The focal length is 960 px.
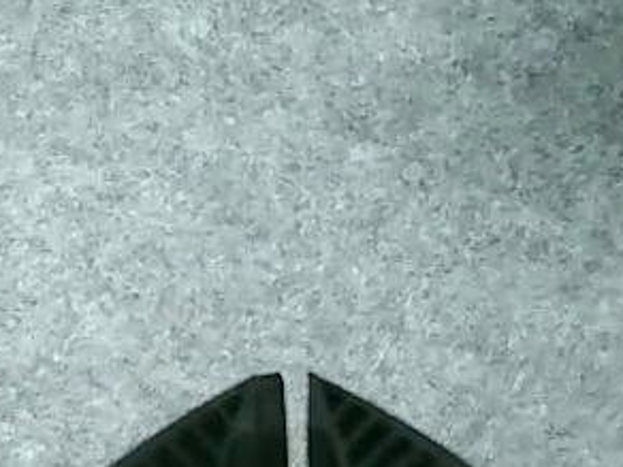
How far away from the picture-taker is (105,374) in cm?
23.9

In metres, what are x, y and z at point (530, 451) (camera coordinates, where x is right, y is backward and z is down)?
(0.054, -0.235, 0.053)

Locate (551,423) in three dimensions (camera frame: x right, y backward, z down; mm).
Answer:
(58, -233, 46)

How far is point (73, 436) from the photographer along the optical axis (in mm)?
244

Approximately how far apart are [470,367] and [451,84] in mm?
68

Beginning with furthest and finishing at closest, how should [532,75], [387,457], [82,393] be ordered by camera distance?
1. [82,393]
2. [532,75]
3. [387,457]

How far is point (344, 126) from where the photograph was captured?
0.723 ft

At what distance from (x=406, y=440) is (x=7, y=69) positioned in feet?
0.49

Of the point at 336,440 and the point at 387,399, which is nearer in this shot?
the point at 336,440

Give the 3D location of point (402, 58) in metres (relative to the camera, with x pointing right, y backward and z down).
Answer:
(0.020, -0.216, -0.039)

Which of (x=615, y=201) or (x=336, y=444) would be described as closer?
(x=336, y=444)

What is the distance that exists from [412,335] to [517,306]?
0.03 metres

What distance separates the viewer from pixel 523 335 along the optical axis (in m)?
0.23

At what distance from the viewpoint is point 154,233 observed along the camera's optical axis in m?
0.23

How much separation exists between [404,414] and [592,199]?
2.71 inches

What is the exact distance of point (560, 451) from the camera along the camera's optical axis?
0.767ft

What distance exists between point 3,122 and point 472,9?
4.36 inches

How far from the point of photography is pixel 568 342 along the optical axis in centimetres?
22.8

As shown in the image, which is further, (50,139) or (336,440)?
(50,139)

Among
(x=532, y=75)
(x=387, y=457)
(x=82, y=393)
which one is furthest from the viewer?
(x=82, y=393)

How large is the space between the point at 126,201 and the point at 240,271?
3.1cm

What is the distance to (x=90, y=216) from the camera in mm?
230

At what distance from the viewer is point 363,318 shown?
0.23 metres
